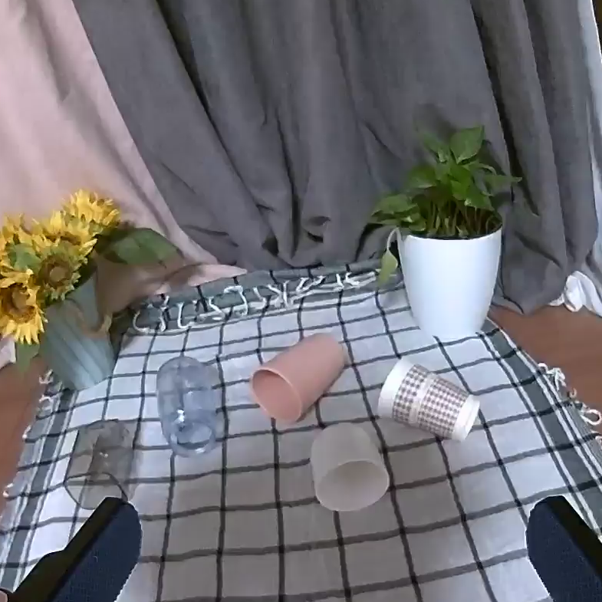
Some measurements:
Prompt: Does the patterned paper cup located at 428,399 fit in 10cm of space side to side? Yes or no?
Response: yes

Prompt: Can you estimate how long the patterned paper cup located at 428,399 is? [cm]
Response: 10.3cm

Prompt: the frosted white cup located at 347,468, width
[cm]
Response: 6.6cm

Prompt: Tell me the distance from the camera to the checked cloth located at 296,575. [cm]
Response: 39.1cm

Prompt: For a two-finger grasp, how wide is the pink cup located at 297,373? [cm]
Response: 6.8cm

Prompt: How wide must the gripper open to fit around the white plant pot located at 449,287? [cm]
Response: 12.1cm

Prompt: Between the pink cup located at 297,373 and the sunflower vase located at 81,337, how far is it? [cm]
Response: 33.8cm

